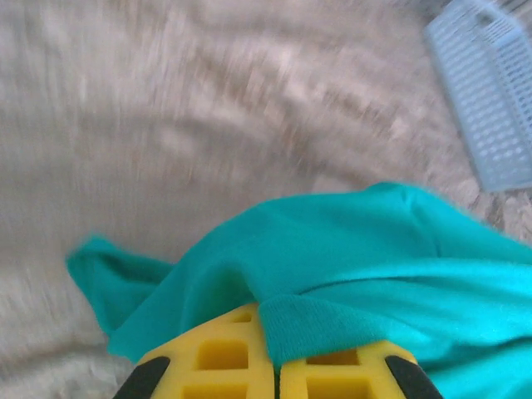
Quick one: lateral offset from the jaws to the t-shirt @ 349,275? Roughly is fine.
2 cm right.
